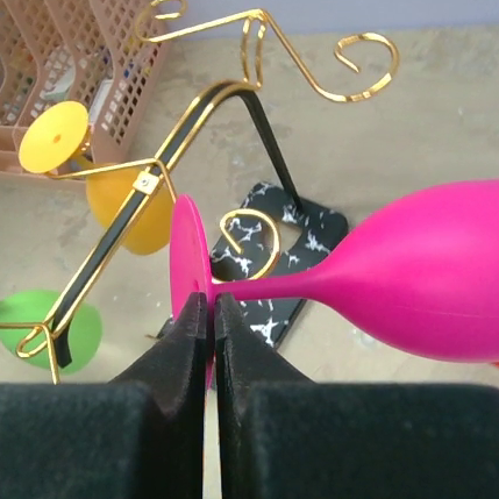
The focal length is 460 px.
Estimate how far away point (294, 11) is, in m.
0.694
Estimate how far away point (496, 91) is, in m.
0.572
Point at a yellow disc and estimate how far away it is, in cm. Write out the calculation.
Pixel: (52, 140)
Edges: (20, 162), (88, 113)
Size in the image = √((88 − 20)² + (162 − 113)²) = 84 px
True size ≈ 7.5 cm
Distance from the camera = focal length × true size / size in the image = 460 × 7.5 / 84 = 41.1 cm
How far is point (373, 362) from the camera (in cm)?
50.5
